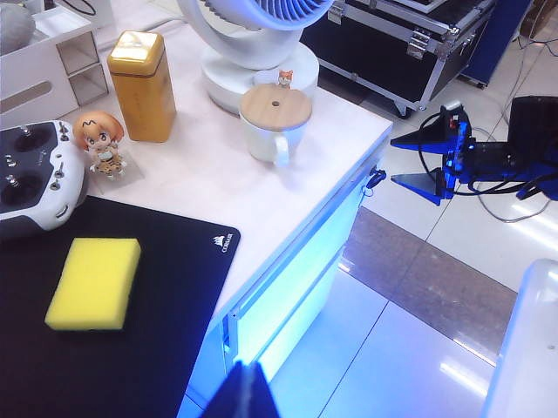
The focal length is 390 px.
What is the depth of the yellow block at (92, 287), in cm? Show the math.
Actual span ~ 10.3 cm
Endpoints: (82, 330), (104, 238)
Span in pixels = sqrt((104 - 82)**2 + (330 - 238)**2) = 95 px
Depth = focal length * actual span / span in pixels = 390 * 10.3 / 95 = 42.3 cm
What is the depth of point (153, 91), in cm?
54.5
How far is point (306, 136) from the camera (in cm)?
64.9
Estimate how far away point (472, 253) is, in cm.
145.2
